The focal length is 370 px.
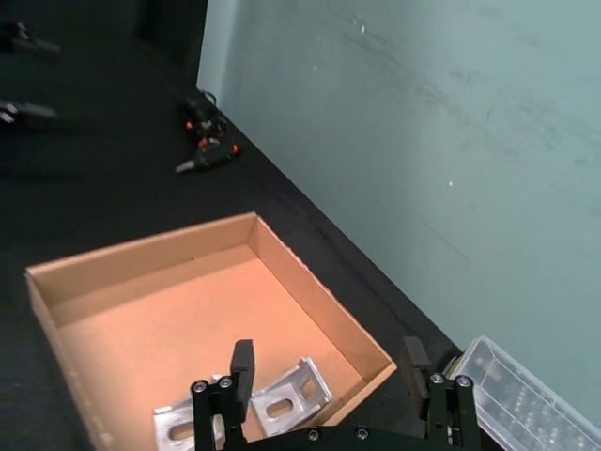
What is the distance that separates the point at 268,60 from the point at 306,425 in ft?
2.817

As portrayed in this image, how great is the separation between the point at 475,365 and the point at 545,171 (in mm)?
356

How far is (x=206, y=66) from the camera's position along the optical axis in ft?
3.350

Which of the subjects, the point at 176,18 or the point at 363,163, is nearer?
the point at 363,163

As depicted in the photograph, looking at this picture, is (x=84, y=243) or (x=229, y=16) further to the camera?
(x=229, y=16)

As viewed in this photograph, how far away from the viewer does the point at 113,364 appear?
0.848ft

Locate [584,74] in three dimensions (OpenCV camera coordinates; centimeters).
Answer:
(37.3, -19.9, 48.1)

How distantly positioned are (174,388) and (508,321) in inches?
22.11

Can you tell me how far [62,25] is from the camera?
25.48 inches

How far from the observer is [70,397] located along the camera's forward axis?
0.235 m

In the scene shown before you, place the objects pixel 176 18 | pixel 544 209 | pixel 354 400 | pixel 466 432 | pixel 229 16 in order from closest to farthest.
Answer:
pixel 466 432 → pixel 354 400 → pixel 544 209 → pixel 176 18 → pixel 229 16

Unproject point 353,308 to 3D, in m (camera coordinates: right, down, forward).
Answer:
(0.057, 0.087, 0.390)

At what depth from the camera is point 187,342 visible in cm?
29.1

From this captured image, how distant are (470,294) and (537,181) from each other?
0.222 m

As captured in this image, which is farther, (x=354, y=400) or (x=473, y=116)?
(x=473, y=116)

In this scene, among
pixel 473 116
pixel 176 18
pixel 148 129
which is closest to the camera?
pixel 148 129

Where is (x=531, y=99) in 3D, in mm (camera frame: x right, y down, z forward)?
(334, -183, 527)

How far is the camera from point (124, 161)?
43.4cm

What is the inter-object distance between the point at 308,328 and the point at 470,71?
1.604ft

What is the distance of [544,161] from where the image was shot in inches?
20.90

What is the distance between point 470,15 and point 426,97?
13.3 centimetres

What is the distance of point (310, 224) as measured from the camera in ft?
1.549

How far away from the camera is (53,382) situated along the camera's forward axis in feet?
0.779
